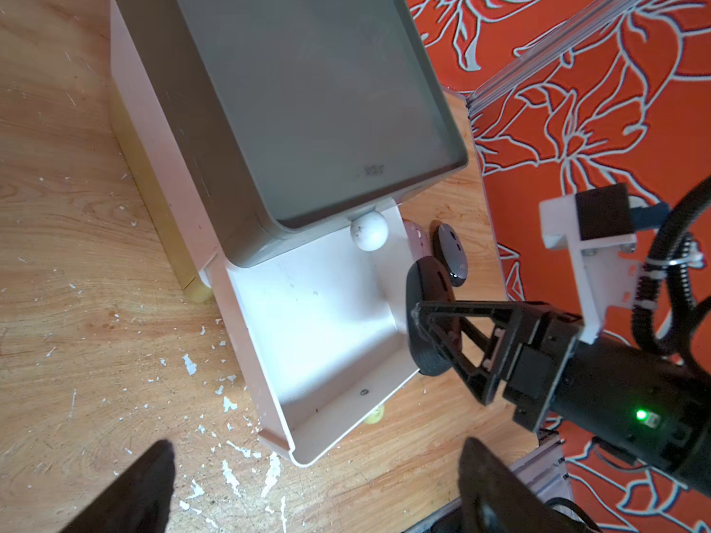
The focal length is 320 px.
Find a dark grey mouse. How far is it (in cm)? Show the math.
Pixel: (445, 241)
Opposite edges: (436, 229), (465, 279)
Apparent span = sqrt((465 - 436)^2 + (279 - 229)^2) = 58 px
Actual span ≈ 9.5 cm
Depth = focal length * actual span / apparent span = 320 * 9.5 / 58 = 52.4 cm
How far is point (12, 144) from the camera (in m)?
0.28
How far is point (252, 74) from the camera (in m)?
0.17
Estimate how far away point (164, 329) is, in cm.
31.4
